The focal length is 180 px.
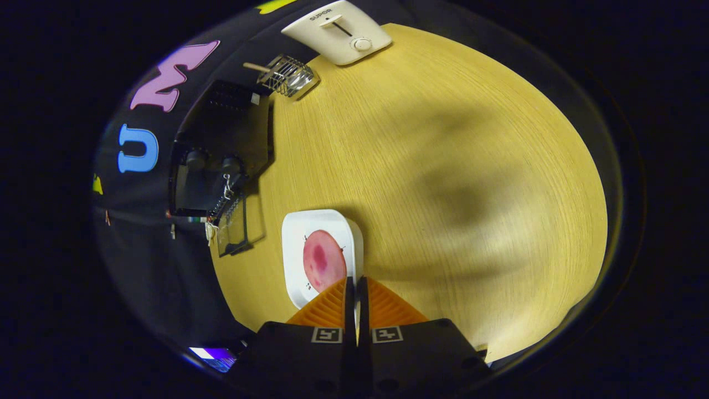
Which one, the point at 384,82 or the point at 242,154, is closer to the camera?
the point at 384,82

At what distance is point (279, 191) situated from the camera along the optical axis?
27.8 cm

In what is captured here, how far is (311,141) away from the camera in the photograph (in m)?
0.246

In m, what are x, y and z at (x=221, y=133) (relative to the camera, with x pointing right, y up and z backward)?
(-0.245, 0.140, -0.219)

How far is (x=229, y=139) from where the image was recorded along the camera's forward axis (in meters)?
0.235

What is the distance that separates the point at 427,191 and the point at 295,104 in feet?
1.023

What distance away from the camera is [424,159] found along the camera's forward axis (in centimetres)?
16.6

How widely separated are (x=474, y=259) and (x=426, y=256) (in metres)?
0.049

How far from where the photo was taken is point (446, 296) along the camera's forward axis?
142mm

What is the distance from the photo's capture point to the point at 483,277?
0.412 ft

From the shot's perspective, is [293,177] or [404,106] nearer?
[404,106]

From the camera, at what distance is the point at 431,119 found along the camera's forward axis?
0.530ft

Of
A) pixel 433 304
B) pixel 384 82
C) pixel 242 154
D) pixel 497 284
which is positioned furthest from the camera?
pixel 242 154

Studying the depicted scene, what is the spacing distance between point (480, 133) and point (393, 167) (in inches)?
4.13

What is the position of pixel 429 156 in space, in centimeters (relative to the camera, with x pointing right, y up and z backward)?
(7.0, 5.3, -16.3)

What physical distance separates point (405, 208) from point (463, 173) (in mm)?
71

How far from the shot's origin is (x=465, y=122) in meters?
0.143
